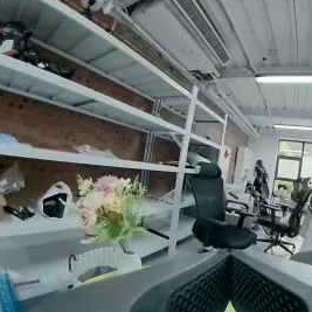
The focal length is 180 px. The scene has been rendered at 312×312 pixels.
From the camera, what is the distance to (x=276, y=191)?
16.586 ft

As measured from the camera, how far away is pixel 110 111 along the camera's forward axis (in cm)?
169.9

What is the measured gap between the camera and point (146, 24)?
6.673 ft

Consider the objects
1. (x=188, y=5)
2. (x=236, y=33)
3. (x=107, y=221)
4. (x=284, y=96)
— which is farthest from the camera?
(x=284, y=96)

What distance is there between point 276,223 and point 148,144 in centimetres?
210.4

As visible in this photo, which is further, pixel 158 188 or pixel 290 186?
pixel 290 186

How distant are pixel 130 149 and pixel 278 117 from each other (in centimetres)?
411.1

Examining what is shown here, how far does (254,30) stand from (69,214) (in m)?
2.929

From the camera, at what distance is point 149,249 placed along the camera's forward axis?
6.006 feet

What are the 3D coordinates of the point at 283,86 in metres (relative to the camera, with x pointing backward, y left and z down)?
(-2.970, -2.565, -1.574)

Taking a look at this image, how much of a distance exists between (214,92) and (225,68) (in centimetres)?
54.2

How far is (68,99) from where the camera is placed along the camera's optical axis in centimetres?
160.7

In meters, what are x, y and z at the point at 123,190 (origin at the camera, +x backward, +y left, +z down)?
(-0.424, 0.077, 0.077)

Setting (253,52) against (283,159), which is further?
(283,159)

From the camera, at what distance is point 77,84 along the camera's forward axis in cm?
117.9

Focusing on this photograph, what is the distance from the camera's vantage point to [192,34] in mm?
2083

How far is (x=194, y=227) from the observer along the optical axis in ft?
5.641

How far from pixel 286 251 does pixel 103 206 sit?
9.081 feet

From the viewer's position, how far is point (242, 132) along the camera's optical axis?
577.0 cm

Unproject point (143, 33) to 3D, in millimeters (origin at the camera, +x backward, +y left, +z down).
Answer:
(-2130, 260, -1544)

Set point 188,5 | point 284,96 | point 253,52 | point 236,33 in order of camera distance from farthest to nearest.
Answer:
1. point 284,96
2. point 253,52
3. point 236,33
4. point 188,5

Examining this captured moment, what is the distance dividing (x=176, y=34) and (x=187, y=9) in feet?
1.397

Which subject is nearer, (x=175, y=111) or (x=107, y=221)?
(x=107, y=221)
